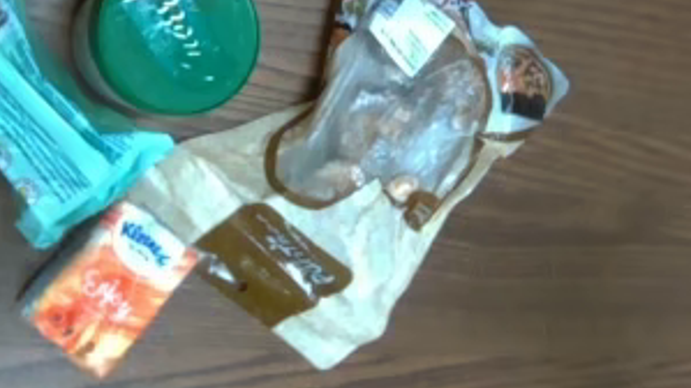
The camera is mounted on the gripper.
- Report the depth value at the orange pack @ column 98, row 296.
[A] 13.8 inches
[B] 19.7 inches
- A
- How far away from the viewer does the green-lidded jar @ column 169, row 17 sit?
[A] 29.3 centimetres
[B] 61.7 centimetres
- A
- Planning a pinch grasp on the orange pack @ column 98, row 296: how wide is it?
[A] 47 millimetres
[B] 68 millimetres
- A
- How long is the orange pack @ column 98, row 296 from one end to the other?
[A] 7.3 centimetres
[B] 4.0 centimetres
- A
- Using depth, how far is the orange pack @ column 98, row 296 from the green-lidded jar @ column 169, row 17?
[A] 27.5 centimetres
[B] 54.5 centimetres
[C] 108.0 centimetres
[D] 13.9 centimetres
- D
